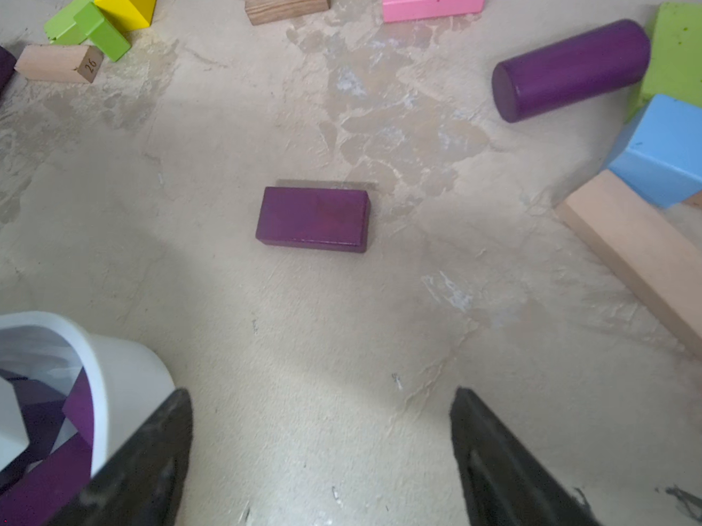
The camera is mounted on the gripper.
Estimate how far the purple cylinder at (x=569, y=69) sits to the left or right of the gripper tips. Answer in centimeters. Count right as positive.
Answer:
11.5
Where is the purple cylinder at (x=569, y=69) vertically relative to where my hand is pointing, in the wrist camera image in centimeters? Use signs: + is down.
Answer:
-6.8
To line the tool tip up with the lime slab at (x=688, y=56), do you move up or down in the image?
Answer:
up
what depth is the purple cylinder at (x=569, y=69) at
Answer in centimeters.
Answer:
17.0
Given the gripper's current pointing direction, how far ahead of the fingertips is the purple oblong brick at (x=314, y=219) in centimeters?
Answer:
10.8
The lime slab at (x=688, y=56): how far in front of the fingers, along the direction the hand points in centimeters?
Answer:
12.1
